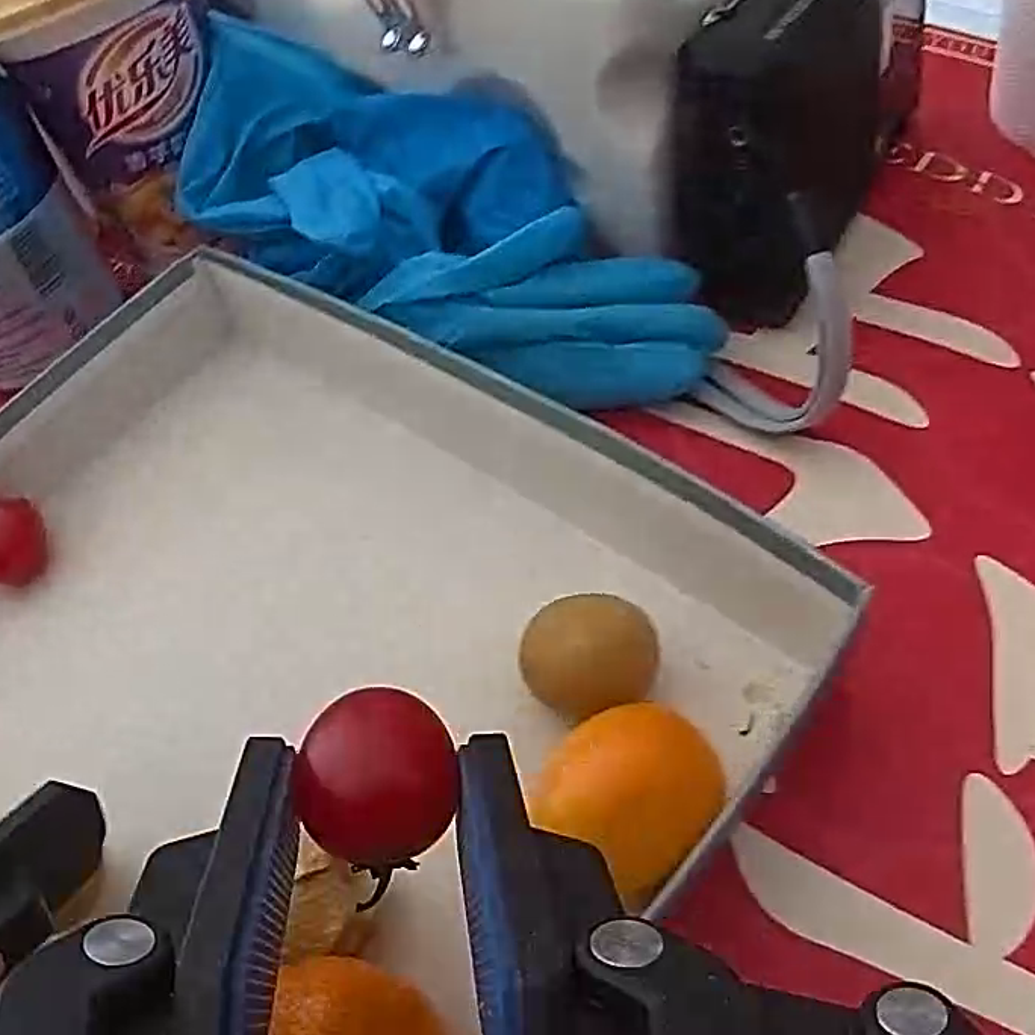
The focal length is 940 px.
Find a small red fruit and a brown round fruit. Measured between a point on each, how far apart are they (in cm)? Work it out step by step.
Small red fruit: pixel (376, 763), depth ≈ 11.2 cm
Brown round fruit: pixel (586, 654), depth ≈ 17.1 cm
Gap across the image ≈ 3.9 cm
Depth gap = 17.1 - 11.2 = 5.9 cm
Straight-line distance = √(gap across the image² + depth gap²) = √(3.9² + 5.9²) = 7.1 cm
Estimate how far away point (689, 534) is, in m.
0.185
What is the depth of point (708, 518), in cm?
17.8
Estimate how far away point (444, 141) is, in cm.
24.5
